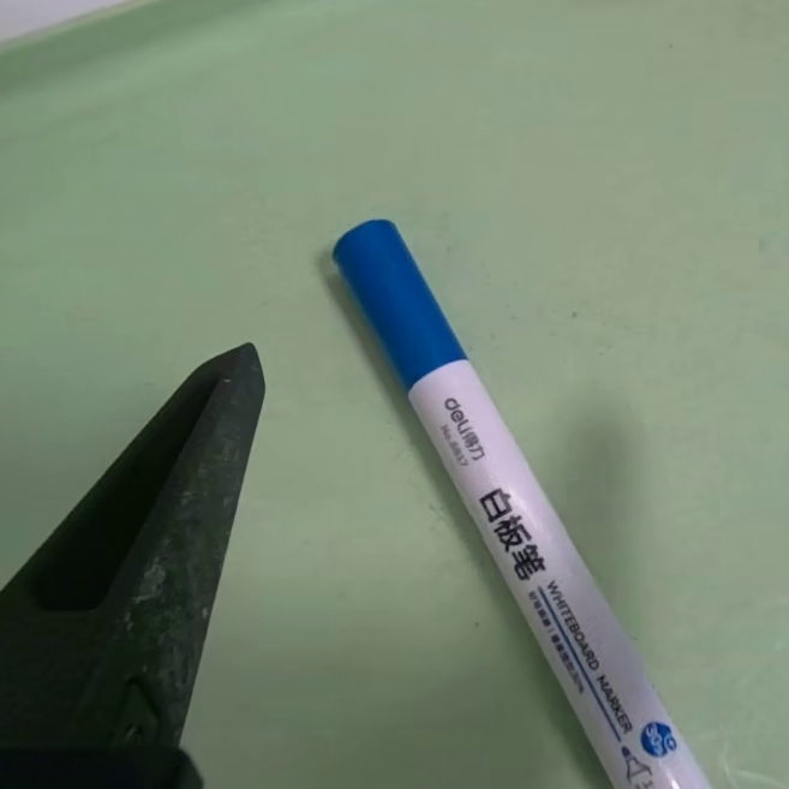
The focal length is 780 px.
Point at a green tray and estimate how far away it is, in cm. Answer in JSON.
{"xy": [727, 167], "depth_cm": 20.1}
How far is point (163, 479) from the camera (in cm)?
9.1
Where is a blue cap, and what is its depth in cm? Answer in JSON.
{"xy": [380, 272], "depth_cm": 16.9}
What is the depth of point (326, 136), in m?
0.195
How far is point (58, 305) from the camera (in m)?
0.176
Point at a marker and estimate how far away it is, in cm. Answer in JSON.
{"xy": [583, 641], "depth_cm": 14.7}
